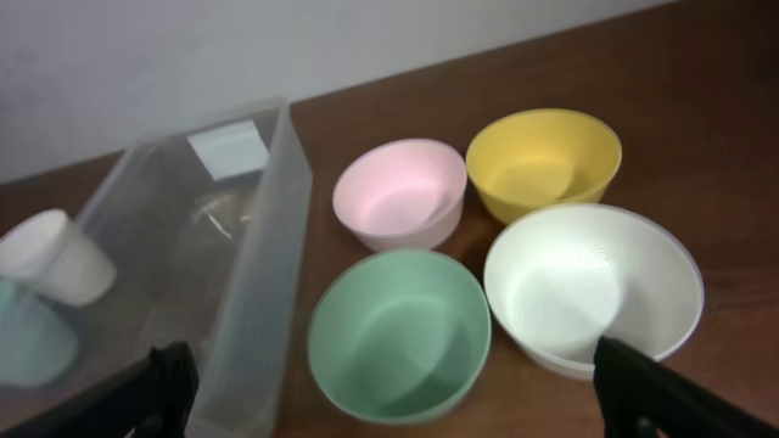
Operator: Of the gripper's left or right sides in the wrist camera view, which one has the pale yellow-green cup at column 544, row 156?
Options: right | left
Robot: right
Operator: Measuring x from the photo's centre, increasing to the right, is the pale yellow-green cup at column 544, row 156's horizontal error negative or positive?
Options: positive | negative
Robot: positive
